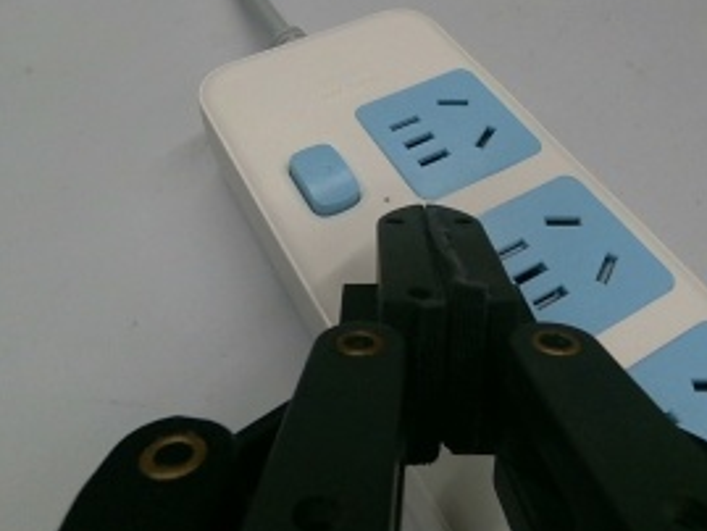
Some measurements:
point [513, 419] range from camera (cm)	7.2
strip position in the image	[274, 135]
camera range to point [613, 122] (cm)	17.4
